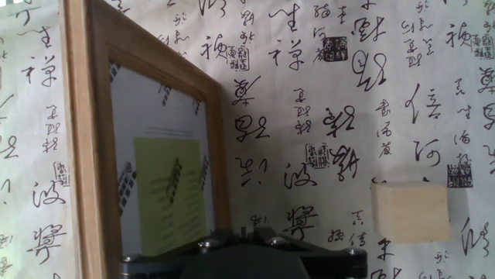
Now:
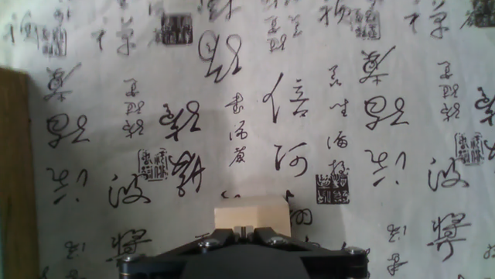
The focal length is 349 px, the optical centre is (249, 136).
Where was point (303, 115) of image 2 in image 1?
[436, 117]
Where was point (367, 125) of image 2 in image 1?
[485, 125]
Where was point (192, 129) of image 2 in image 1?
[347, 128]
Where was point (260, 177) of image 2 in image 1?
[402, 166]
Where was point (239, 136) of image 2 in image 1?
[385, 134]
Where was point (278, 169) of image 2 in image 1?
[417, 160]
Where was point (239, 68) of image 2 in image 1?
[384, 80]
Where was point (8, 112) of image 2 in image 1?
[213, 114]
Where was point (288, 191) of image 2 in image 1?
[424, 178]
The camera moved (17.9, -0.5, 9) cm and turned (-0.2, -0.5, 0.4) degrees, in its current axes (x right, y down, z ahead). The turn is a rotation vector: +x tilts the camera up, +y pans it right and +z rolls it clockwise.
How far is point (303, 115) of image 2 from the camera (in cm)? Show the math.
Same point in image 1: (436, 117)
Lens distortion: small
Corrected for the turn = (436, 117) rotated by (0.2, 0.5, -0.4) degrees = (440, 114)
Shift in x = 440 − 303 = 137 px
Pixels from centre = 440 − 249 = 191 px
Depth = (focal length × move right − pixels from centre × move ahead) / shift = (349 × 17.9 − 191 × 9) / 137 = (6247.1 − 1719) / 137 = 4528.1 / 137 = 33.1 cm
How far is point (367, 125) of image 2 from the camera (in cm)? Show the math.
Same point in image 1: (485, 125)
Lens distortion: small
Corrected for the turn = (485, 125) rotated by (0.2, 0.5, -0.4) degrees = (489, 122)
Shift in x = 489 − 367 = 122 px
Pixels from centre = 489 − 249 = 240 px
Depth = (focal length × move right − pixels from centre × move ahead) / shift = (349 × 17.9 − 240 × 9) / 122 = (6247.1 − 2160) / 122 = 4087.1 / 122 = 33.5 cm
